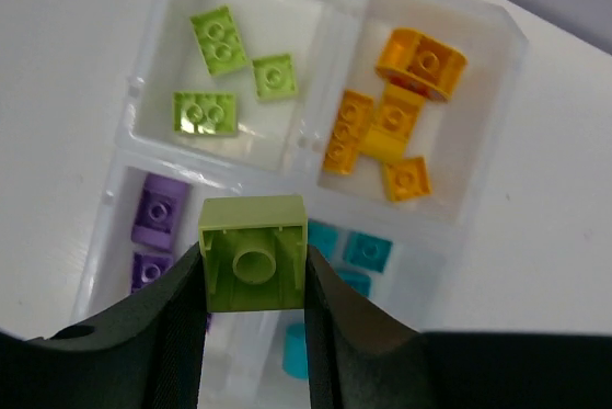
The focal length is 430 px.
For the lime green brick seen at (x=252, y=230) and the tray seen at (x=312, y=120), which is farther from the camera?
the tray

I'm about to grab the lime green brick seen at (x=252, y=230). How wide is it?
3.2 cm

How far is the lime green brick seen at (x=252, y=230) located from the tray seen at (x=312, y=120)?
16.1 cm

